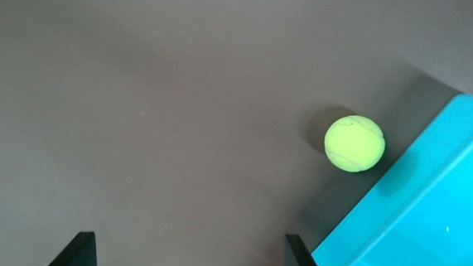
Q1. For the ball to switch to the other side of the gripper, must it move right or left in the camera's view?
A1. left

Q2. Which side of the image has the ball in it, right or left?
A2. right

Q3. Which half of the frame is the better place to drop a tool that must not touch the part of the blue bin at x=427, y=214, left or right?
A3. left

